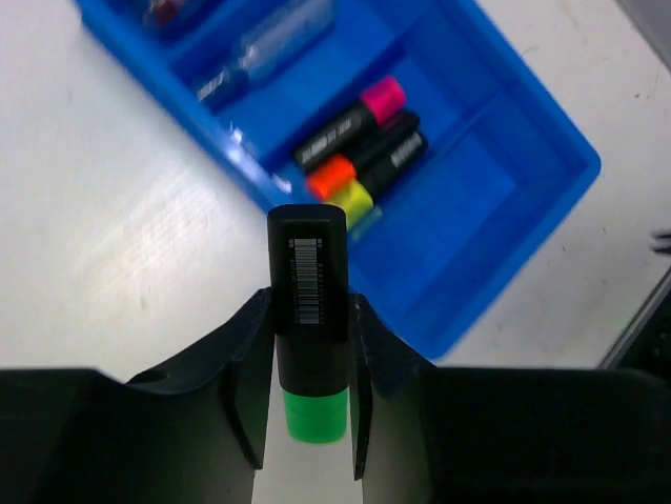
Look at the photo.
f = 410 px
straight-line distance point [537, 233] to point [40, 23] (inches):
15
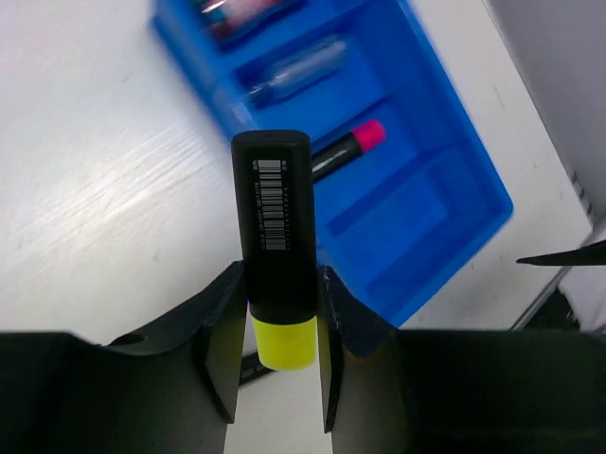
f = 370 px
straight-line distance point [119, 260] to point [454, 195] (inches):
14
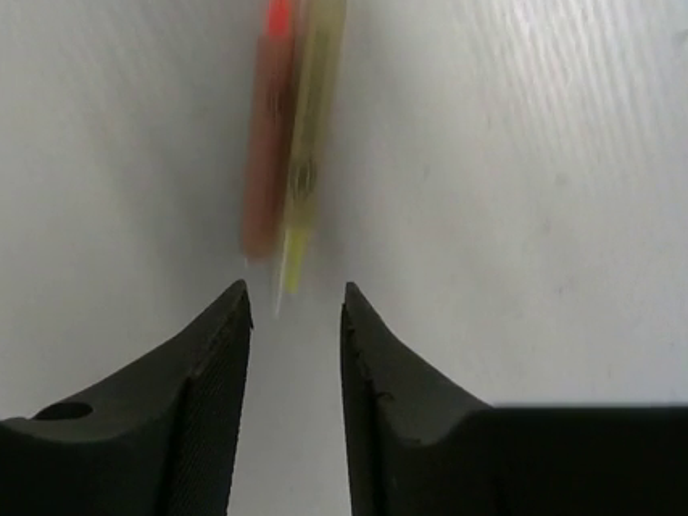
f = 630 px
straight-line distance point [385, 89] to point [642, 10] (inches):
3
